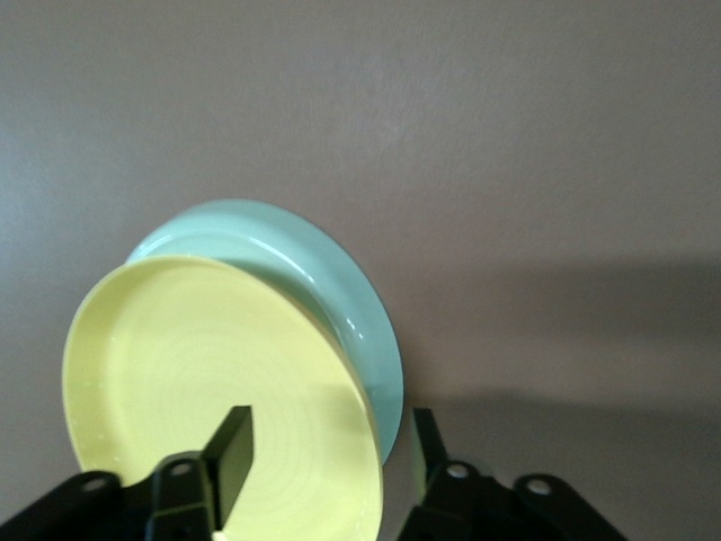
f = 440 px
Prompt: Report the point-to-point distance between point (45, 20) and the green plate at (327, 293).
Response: ~24.0 centimetres

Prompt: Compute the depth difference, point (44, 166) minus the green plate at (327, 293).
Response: ~7.4 centimetres

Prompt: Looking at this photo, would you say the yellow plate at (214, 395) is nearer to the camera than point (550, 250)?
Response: Nope

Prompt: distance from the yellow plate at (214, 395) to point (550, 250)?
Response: ~18.0 centimetres

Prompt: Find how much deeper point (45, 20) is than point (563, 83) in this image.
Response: ~8.7 centimetres

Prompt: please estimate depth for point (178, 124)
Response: ~23.8 centimetres

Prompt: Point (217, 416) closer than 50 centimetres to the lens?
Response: Yep

